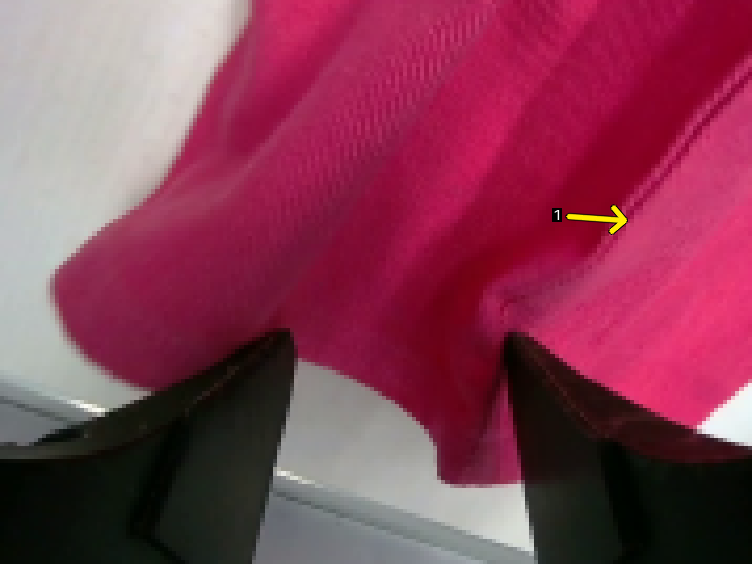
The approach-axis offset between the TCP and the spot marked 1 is 1.5 centimeters.
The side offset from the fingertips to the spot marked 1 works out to 5.8 centimeters right.
